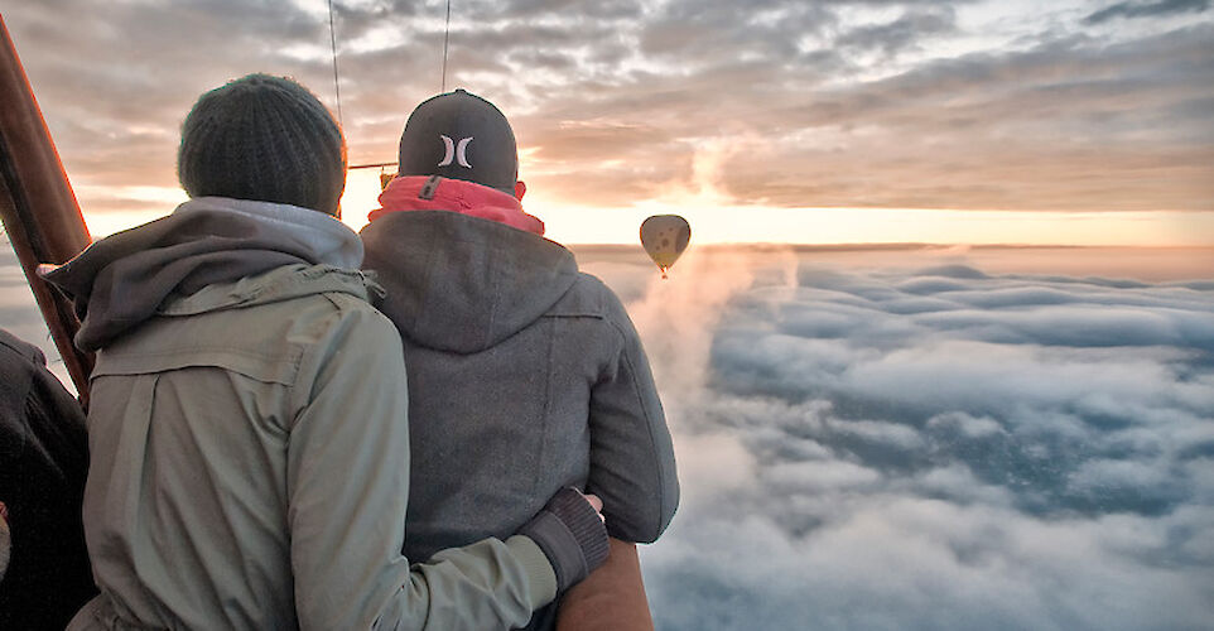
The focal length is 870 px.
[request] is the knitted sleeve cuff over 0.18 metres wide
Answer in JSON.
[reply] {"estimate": false}
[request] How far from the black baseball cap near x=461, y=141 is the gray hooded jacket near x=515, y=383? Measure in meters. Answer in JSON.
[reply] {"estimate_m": 0.44}
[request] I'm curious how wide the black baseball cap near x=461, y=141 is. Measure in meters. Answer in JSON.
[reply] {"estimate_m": 0.19}
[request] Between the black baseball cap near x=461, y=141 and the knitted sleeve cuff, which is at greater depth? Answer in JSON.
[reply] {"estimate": "black baseball cap"}
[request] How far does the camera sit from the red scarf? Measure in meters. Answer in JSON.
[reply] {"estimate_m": 1.23}
